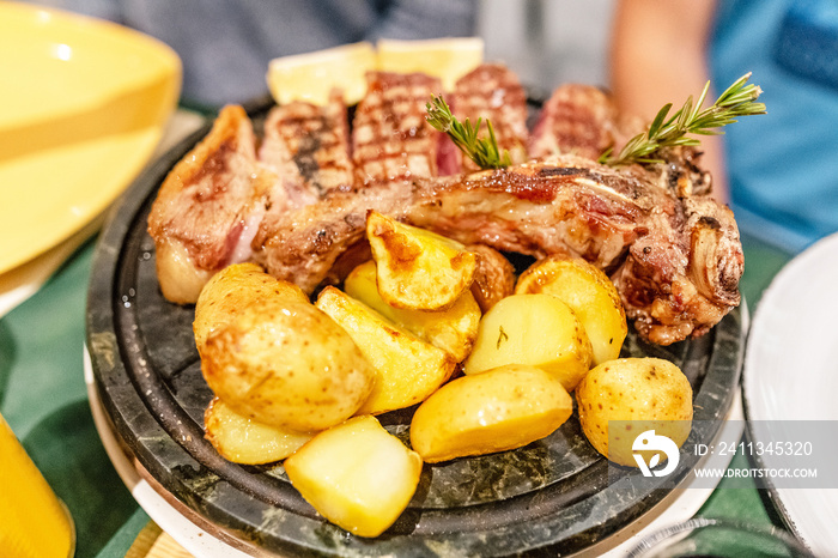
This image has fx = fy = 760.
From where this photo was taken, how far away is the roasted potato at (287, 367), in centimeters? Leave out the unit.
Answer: 25.0
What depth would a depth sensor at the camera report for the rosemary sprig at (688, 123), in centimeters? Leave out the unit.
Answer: 30.7
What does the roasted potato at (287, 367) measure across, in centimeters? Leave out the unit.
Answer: 4.2
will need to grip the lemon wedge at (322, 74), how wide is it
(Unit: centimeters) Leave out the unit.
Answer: 3.2
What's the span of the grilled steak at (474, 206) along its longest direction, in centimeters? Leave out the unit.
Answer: 23.9
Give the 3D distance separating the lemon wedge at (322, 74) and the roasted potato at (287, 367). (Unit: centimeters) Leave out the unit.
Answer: 27.4
